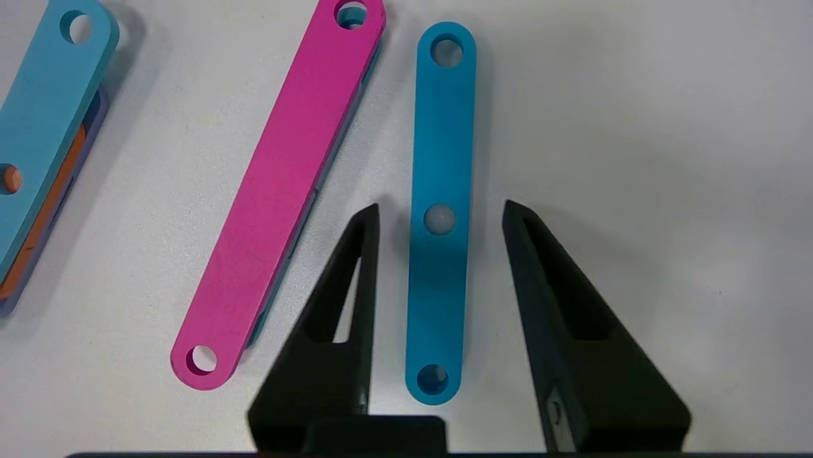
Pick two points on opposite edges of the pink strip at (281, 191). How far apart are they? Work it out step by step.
Physical span ≈ 2.1 cm
Opposite edges: (244, 176), (311, 204)
Apparent span = √((311 - 244)² + (204 - 176)²) = 73 px
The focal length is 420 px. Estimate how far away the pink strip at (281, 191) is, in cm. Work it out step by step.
Depth = focal length × physical span / apparent span = 420 × 2.1 / 73 = 12.1 cm
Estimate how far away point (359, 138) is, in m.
0.13
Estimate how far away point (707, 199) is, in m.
0.13
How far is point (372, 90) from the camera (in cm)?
13.0
